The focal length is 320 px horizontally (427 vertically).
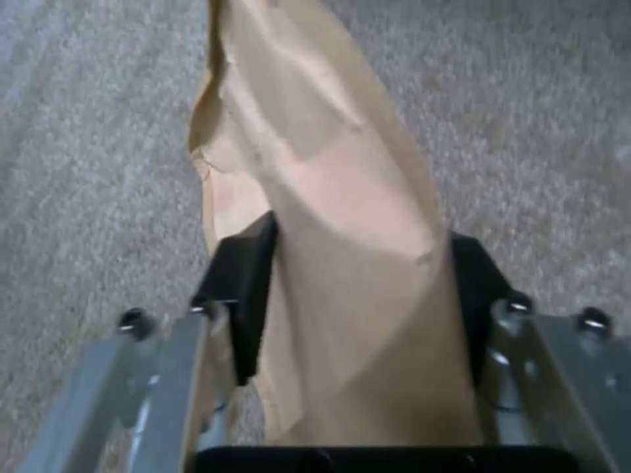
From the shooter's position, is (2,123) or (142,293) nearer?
(142,293)

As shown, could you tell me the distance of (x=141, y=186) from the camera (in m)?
0.179

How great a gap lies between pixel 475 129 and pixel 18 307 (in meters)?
0.247

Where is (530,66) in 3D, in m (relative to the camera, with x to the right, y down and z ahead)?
(0.100, -0.060, 0.150)

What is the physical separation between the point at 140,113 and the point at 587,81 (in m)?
0.235

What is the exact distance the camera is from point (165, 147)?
0.183 m

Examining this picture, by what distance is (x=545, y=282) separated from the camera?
12.5 cm

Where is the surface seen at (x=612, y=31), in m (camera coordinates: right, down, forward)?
(0.134, -0.070, 0.147)

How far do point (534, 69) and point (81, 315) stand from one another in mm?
240

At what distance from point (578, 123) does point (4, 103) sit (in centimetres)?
34.5

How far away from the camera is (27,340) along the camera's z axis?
0.165 m

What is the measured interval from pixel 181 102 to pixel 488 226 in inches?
6.79

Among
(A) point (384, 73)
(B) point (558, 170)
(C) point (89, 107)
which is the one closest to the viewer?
(B) point (558, 170)

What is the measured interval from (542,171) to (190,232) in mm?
164

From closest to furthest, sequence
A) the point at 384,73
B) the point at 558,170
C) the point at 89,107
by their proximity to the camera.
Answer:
the point at 558,170, the point at 384,73, the point at 89,107

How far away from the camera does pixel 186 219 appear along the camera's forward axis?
167 mm

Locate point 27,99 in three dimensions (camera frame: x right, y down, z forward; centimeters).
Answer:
(-20.1, -7.1, 22.0)

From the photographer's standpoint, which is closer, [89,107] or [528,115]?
[528,115]

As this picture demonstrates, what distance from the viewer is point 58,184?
19.3 cm

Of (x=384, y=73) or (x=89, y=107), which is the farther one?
(x=89, y=107)

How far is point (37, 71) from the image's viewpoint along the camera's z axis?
0.226 meters

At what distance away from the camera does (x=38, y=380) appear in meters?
0.157

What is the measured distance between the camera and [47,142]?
0.205 meters
